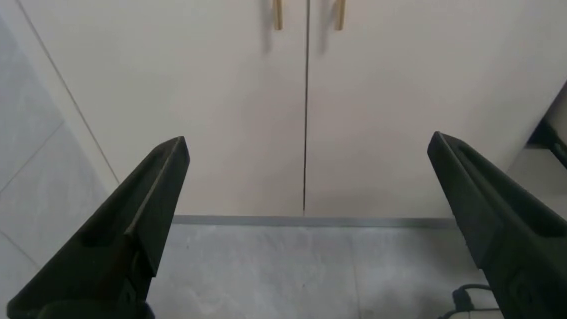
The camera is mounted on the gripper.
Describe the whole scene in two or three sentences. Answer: Two pale, flat cabinet doors stand side by side, each with a slim gold or tan handle near the top of the view. Below them is a grey tiled floor, and a tiled surface is also visible at the left. Two dark gripper fingers reach in from the left and right, and a few partly visible objects sit at the right edge.
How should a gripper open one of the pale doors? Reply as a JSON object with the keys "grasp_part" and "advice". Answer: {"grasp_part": "the slim vertical handle near the top of the view", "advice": "close the fingers around the handle and pull gently outward, letting the door follow its natural swing"}
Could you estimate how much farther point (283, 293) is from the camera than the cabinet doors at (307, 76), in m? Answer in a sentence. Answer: The distance from the camera to point (283, 293) minus the distance to the cabinet doors at (307, 76) comes out to 0.229 m.
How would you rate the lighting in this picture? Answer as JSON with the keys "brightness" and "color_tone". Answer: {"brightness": "dim", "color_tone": "muted and greyish"}
